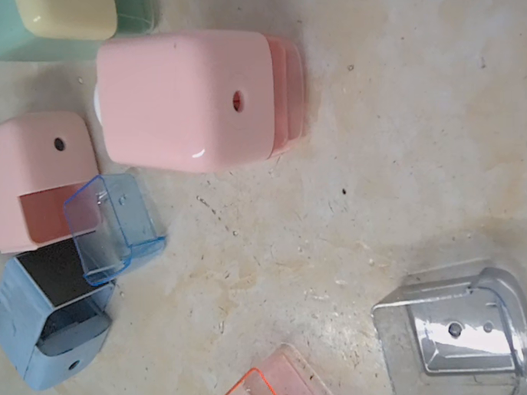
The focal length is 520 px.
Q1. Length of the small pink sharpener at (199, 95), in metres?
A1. I make the small pink sharpener at (199, 95) about 0.097 m.

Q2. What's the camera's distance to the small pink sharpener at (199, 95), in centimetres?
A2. 20.1 cm or so.

